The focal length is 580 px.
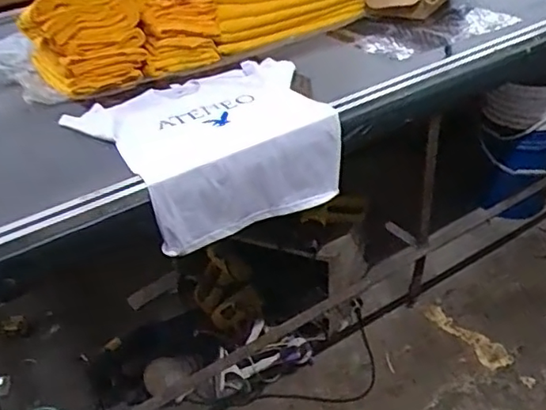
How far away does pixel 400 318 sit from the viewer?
6.206 feet

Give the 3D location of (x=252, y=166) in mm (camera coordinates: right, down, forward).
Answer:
(-44, -81, 1233)

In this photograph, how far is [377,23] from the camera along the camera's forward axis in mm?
1852

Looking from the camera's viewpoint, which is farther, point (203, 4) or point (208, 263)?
point (208, 263)

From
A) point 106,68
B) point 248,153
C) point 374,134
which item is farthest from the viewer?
point 106,68

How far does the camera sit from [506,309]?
193.3 cm

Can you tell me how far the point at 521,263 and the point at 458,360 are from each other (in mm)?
505

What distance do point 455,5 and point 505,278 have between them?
93.2cm

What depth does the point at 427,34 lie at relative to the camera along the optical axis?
1710 mm

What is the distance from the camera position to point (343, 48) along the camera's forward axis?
1691mm

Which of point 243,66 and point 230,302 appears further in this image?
point 230,302

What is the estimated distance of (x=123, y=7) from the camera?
1.558 metres

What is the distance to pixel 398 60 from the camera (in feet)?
5.301

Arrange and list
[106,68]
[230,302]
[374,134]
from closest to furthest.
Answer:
[374,134] < [106,68] < [230,302]

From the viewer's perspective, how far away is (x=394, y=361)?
174.9 cm

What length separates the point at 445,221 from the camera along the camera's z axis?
239.6cm

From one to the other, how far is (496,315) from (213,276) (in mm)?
945

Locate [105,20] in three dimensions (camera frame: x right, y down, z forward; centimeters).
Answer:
(-44.7, -49.3, 155.5)

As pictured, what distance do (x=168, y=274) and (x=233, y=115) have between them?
786 mm

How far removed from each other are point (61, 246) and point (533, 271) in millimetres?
1580

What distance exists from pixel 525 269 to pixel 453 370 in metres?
0.532

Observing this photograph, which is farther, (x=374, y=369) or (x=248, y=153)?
(x=374, y=369)

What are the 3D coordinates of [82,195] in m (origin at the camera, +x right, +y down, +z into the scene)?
(-0.354, -0.018, 1.083)
